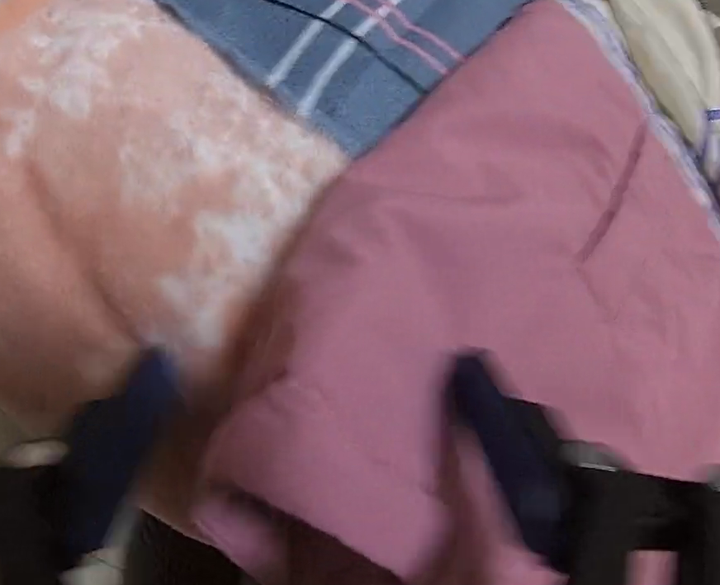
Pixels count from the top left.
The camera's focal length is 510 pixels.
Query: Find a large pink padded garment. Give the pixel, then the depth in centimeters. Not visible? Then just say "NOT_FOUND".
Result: <518, 261>, 14.1 cm
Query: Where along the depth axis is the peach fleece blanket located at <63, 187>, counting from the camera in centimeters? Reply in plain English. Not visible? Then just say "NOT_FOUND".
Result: Depth: 10.6 cm.
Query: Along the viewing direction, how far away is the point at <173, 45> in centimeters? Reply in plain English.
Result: The camera is 13.1 cm from the point at <173, 45>.
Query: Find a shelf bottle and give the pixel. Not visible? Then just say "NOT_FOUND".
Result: NOT_FOUND
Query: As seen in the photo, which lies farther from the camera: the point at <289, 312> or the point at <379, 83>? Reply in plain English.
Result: My answer is the point at <379, 83>.
